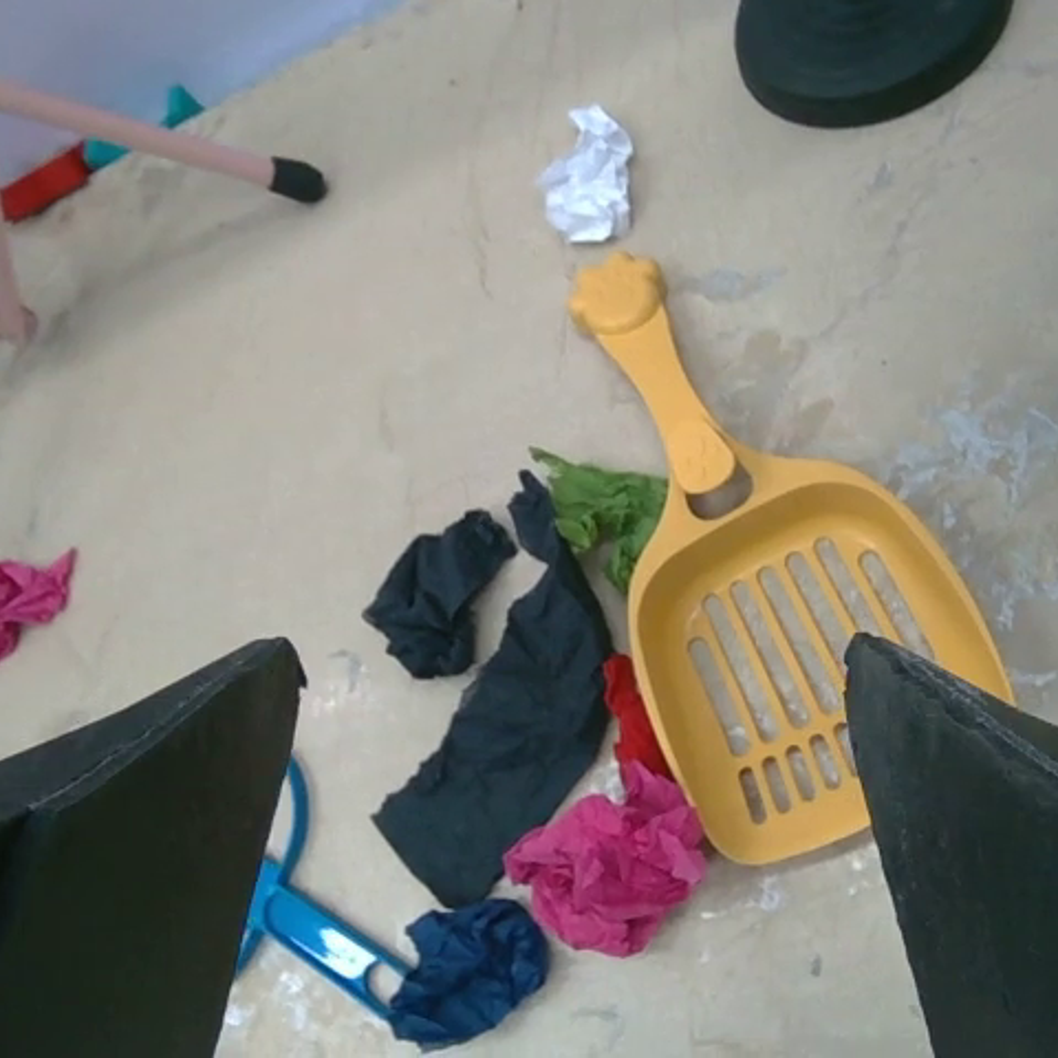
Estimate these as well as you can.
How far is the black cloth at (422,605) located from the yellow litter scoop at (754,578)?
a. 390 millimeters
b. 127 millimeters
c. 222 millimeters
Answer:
b
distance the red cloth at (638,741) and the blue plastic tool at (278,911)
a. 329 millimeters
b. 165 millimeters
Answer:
b
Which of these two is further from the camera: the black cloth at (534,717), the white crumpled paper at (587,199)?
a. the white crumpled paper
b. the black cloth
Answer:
a
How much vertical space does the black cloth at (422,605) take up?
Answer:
18 millimeters
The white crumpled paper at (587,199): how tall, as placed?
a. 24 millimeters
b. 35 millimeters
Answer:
a
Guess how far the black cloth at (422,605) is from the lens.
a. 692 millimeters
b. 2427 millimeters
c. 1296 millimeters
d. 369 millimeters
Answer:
d
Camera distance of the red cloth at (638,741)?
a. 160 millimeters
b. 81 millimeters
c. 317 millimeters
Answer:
c
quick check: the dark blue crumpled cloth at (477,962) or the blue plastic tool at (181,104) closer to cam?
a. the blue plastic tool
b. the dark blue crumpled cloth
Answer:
b
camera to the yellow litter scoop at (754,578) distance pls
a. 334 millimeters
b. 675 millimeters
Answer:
a
